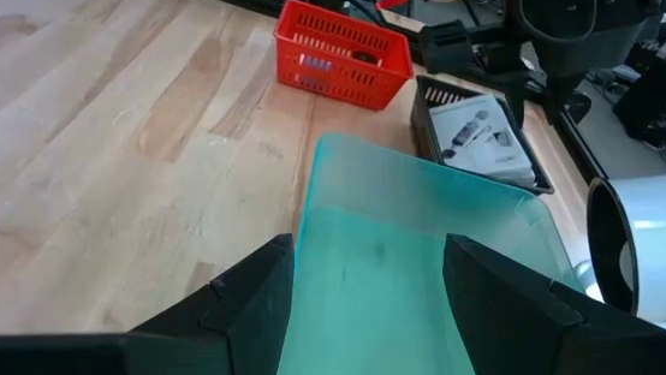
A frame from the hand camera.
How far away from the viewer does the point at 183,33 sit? Roughly 17.6 inches from the viewpoint.
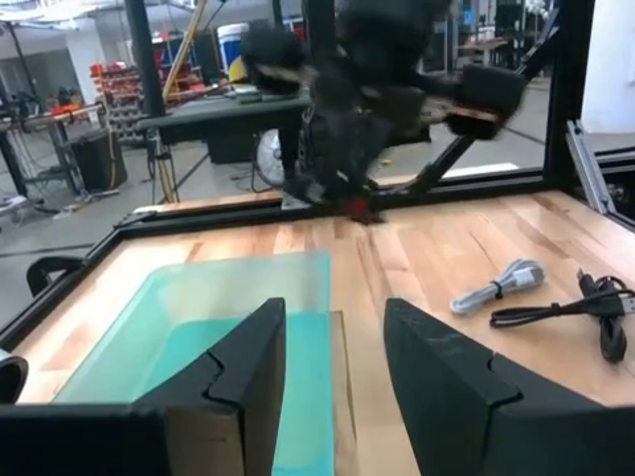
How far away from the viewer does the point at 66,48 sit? Roughly 155.5 inches from the viewpoint.
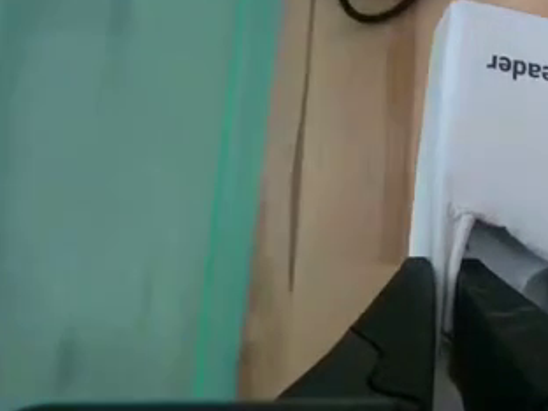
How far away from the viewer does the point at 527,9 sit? Roughly 8.8 inches from the viewpoint.
